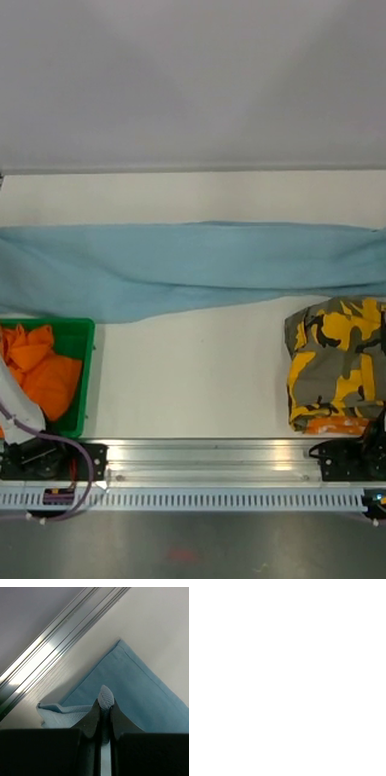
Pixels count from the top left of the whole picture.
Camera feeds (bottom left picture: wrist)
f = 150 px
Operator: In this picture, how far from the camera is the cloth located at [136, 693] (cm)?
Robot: around 30.6 centimeters
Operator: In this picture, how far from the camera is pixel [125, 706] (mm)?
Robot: around 308 millimeters
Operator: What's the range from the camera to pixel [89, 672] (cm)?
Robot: around 28.9 centimeters
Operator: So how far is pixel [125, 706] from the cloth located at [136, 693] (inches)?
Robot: around 1.3 inches
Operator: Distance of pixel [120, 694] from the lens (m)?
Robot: around 0.301 meters
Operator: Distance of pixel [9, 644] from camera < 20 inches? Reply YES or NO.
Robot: YES
